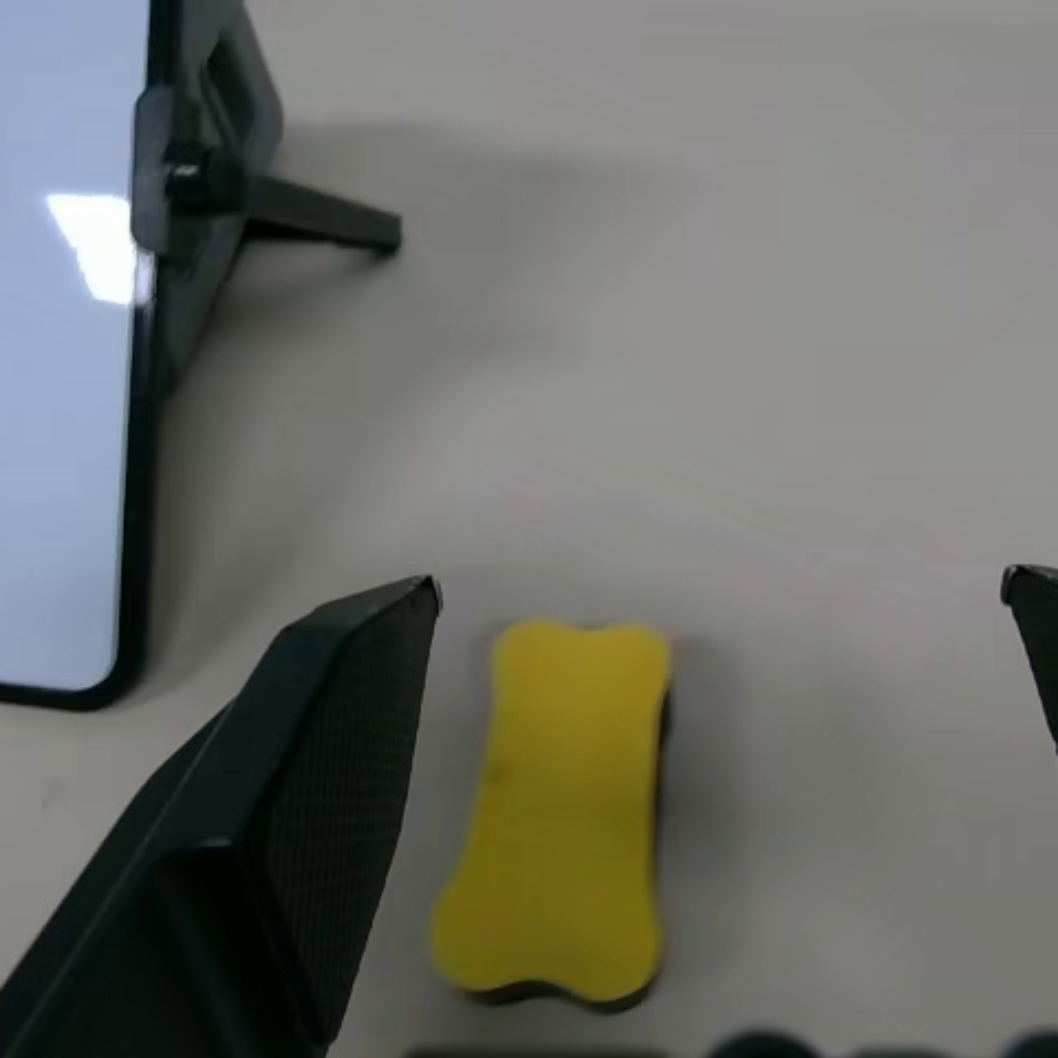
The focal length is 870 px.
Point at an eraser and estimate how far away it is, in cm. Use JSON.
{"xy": [563, 827], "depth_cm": 14.9}
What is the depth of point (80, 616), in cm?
16.5
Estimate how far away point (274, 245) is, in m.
0.221
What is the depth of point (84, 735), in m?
0.167
